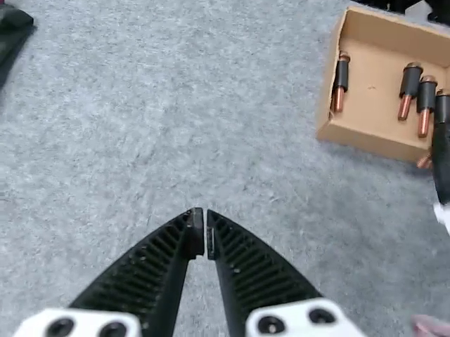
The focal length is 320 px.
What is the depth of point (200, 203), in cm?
31.8
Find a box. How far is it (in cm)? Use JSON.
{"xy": [365, 136], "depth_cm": 32.4}
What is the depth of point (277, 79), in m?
0.363
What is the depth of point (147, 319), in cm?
7.7
